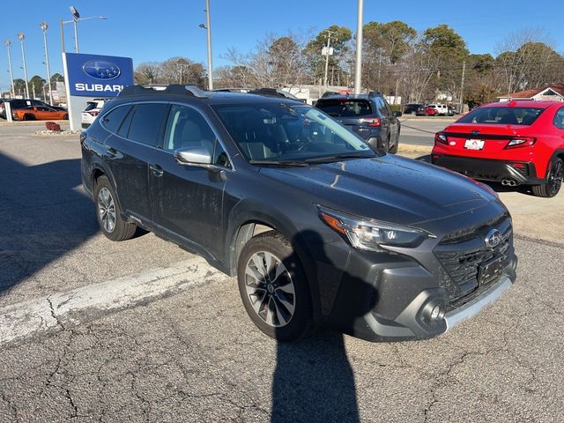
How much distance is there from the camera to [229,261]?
345 cm

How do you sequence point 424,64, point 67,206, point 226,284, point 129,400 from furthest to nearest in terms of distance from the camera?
point 424,64, point 67,206, point 226,284, point 129,400

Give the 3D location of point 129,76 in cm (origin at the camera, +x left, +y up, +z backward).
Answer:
(795, 707, -2358)

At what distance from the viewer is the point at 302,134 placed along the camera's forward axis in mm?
4105

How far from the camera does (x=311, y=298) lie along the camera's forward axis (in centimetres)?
284

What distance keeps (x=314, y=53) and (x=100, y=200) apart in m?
28.7

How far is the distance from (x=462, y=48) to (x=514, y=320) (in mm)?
82839

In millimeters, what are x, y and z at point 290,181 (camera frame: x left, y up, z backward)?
(-57, 208, -3092)

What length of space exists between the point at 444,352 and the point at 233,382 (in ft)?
4.76

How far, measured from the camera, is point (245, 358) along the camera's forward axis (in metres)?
3.00

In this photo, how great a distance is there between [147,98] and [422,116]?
168 feet

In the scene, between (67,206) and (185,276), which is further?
(67,206)

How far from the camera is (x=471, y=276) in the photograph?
2.84 metres

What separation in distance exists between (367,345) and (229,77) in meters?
29.3

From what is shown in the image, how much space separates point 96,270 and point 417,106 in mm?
54652

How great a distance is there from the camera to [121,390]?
2658mm

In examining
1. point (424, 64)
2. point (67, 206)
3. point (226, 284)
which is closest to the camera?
point (226, 284)

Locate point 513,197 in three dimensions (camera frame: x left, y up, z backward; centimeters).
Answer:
(-397, 23, -773)

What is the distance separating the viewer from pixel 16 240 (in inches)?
209

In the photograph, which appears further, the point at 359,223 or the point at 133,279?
the point at 133,279

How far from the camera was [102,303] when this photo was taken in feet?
12.3

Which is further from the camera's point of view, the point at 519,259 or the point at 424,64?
the point at 424,64

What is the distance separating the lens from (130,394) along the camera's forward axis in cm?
263
